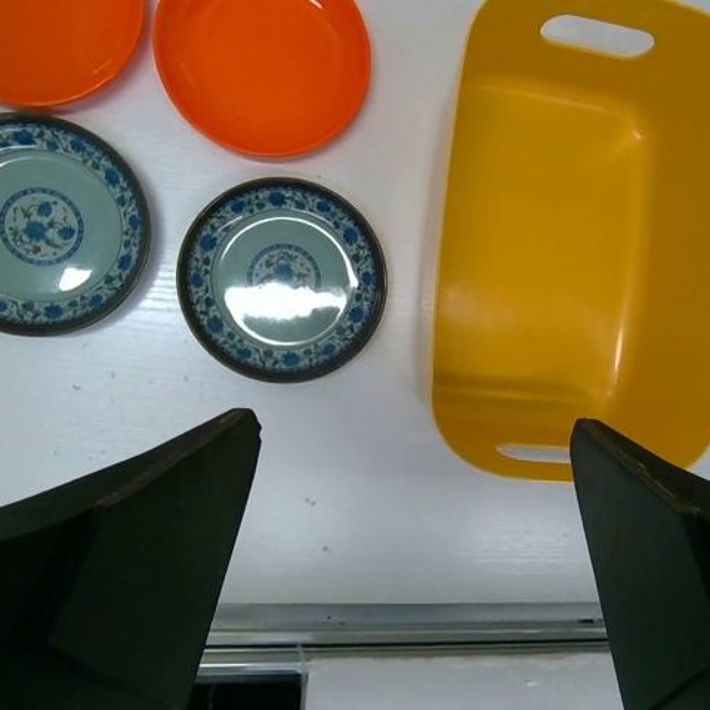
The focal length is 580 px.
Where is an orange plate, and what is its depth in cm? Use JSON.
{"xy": [265, 74], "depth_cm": 42.5}
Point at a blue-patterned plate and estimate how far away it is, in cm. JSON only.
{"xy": [281, 265], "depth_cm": 43.8}
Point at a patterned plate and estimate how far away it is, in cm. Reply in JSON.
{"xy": [55, 213], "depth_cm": 40.5}
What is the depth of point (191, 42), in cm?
41.1
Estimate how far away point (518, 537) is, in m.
0.493
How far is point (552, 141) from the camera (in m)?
0.474
